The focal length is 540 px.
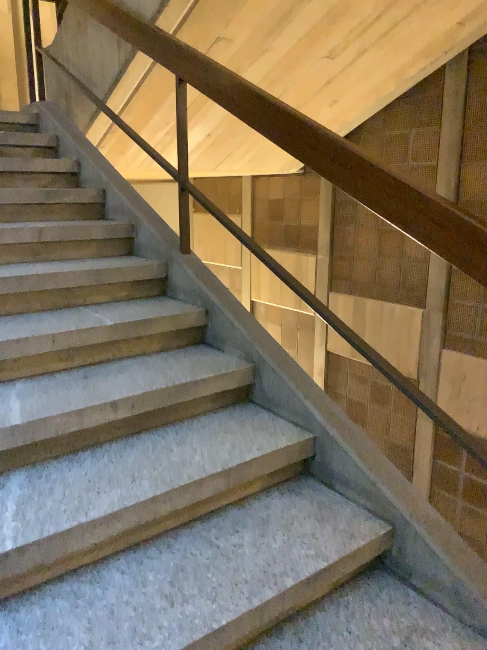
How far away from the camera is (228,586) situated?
4.26ft

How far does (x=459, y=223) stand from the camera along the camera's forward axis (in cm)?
135

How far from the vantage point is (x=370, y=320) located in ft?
15.6

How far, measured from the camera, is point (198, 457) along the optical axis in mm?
1608

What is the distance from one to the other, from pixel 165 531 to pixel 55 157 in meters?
2.31

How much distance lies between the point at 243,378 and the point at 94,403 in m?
0.57

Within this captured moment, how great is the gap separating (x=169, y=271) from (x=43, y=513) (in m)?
1.25

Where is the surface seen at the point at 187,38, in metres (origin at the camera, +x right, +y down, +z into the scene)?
(-0.29, -1.48, 2.86)

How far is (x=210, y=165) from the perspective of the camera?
4137 millimetres

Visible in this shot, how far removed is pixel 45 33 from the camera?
3.44 m

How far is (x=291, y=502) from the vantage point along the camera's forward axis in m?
1.65

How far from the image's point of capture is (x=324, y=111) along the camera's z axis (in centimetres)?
394

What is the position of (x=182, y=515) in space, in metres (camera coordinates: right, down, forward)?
(-0.17, 0.55, 1.50)

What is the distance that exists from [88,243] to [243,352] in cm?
100

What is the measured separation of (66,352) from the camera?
1871 millimetres

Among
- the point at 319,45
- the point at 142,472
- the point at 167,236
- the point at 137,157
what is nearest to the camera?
the point at 142,472

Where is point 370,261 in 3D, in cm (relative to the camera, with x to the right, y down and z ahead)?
(111, -49, 467)

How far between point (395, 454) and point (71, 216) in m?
3.35

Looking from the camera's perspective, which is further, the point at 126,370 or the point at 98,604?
the point at 126,370

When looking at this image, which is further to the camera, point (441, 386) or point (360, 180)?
point (441, 386)

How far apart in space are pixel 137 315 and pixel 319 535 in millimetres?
1057

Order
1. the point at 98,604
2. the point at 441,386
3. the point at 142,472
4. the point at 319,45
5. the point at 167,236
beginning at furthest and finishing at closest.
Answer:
the point at 441,386 > the point at 319,45 > the point at 167,236 > the point at 142,472 > the point at 98,604
